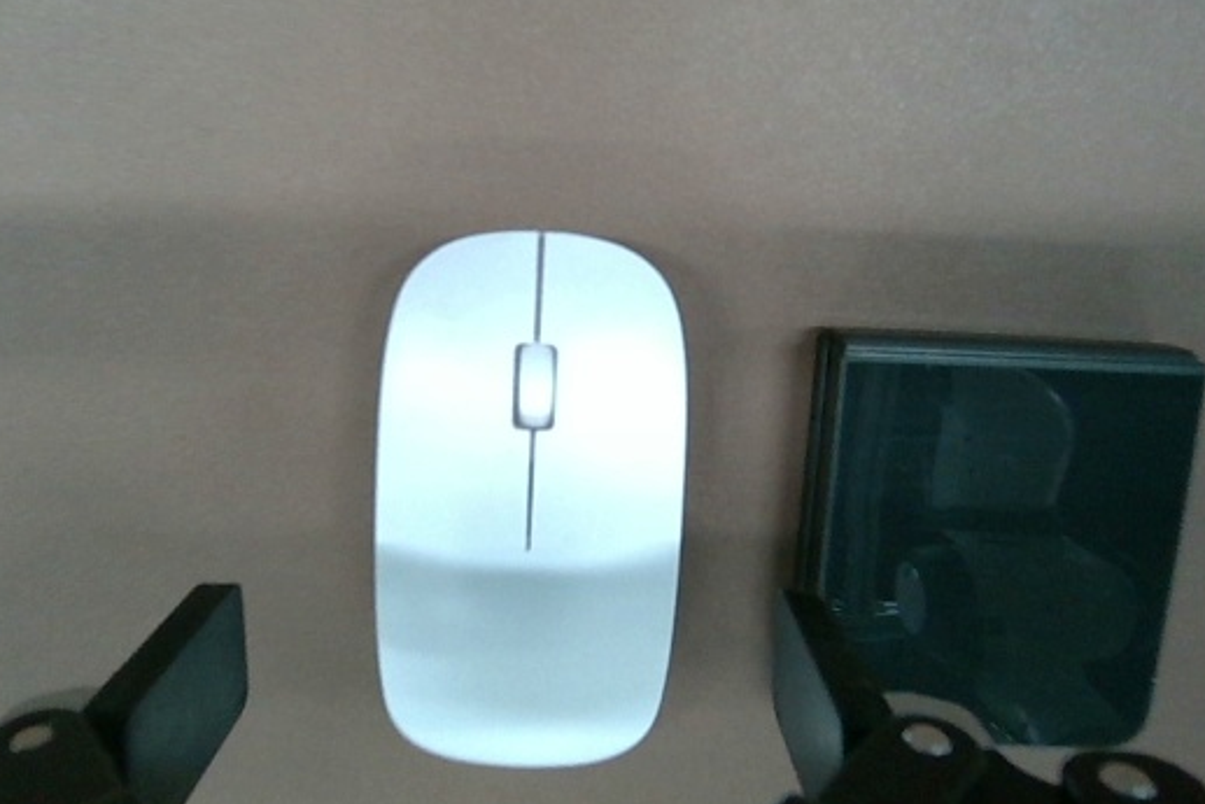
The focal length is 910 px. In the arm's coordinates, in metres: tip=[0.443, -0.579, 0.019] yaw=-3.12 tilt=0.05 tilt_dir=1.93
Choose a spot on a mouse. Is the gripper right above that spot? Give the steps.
Mouse: at (537, 364)
Spot straight below the gripper: (510, 630)
Offset right in the picture ≈ 0.006 m
Offset up in the picture ≈ 0.051 m
Picture right, in the arm's axes = (cos(yaw), sin(yaw)) = (cos(-3.12), sin(-3.12)) = (-1.000, -0.022)
Picture up, in the arm's axes = (-sin(yaw), cos(yaw)) = (0.022, -1.000)
Move = offset right × picture right + offset up × picture up = 0.006 × (-1.000, -0.022) + 0.051 × (0.022, -1.000) = (-0.005, -0.051) m
Goal = tip + move = (0.443, -0.579) + (-0.005, -0.051) = (0.438, -0.630) m
Length of the move = √((-0.005)² + (-0.051)²) = 0.051 m
Lined up (within 0.02 m)? 0.051 ≥ 0.02, so no
